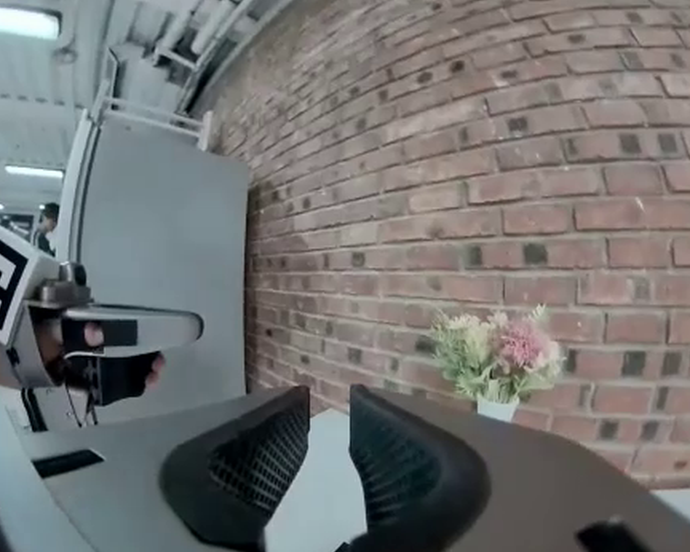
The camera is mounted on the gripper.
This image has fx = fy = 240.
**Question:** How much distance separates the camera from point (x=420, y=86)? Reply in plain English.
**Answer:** The depth at point (x=420, y=86) is 18.4 inches.

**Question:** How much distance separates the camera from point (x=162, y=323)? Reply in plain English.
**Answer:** The depth at point (x=162, y=323) is 6.0 inches.

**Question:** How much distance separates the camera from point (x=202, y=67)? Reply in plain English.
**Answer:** The depth at point (x=202, y=67) is 47.2 inches.

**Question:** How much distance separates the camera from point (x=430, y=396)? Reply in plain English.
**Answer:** The depth at point (x=430, y=396) is 18.4 inches.

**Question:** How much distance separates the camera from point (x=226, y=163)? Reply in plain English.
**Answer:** The depth at point (x=226, y=163) is 28.1 inches.

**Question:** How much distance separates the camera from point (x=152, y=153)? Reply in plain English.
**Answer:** The depth at point (x=152, y=153) is 20.5 inches.

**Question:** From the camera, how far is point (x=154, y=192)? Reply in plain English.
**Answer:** The camera is separated from point (x=154, y=192) by 21.3 inches.

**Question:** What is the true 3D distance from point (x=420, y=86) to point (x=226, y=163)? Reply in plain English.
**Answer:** The distance separating point (x=420, y=86) and point (x=226, y=163) is roughly 25.0 inches.

